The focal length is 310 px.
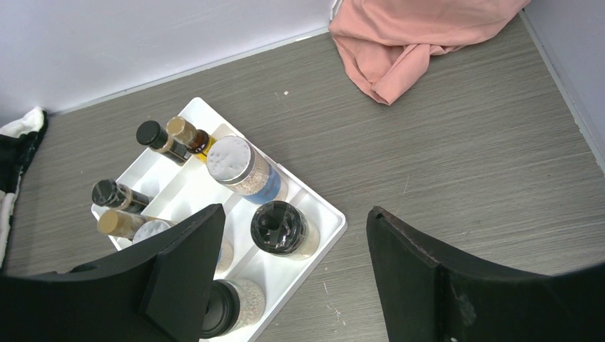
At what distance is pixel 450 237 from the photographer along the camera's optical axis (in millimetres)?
409

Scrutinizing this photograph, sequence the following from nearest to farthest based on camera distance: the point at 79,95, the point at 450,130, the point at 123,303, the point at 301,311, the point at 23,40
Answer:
the point at 123,303 → the point at 301,311 → the point at 450,130 → the point at 23,40 → the point at 79,95

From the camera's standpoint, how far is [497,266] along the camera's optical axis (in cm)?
7.5

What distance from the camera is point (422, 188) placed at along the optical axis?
0.439 m

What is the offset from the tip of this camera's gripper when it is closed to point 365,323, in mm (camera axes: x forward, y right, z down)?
(253, 90, 177)

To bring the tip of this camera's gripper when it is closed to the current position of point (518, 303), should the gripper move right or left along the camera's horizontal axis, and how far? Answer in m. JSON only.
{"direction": "right", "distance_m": 0.037}

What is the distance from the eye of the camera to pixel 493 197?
0.412 m

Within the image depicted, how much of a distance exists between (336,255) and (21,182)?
26.53 inches

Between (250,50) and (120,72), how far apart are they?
27.0 cm

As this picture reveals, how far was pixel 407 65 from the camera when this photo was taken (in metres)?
0.453

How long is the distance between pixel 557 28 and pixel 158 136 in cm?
59.2

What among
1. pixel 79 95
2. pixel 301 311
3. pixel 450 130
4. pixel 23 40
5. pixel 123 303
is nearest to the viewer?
pixel 123 303

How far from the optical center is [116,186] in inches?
17.50

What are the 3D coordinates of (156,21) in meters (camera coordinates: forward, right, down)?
(0.530, -0.247, -0.266)

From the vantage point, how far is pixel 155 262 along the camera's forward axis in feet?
0.269

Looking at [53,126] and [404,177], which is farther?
[53,126]

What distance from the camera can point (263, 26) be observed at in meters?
0.573

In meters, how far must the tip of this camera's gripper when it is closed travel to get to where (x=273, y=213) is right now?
0.213

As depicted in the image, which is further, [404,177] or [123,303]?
[404,177]

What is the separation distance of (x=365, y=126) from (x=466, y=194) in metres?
0.175

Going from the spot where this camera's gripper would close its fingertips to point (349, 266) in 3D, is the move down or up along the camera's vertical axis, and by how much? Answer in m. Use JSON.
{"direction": "down", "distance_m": 0.109}

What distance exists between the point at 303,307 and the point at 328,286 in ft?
0.148

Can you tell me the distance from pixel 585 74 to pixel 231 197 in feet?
1.711

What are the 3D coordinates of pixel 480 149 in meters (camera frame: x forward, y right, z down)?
(0.435, 0.258, -0.035)

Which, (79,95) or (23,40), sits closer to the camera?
(23,40)

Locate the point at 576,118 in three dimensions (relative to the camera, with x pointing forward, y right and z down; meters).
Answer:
(0.417, 0.379, -0.077)

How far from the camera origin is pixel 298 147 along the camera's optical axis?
1.665ft
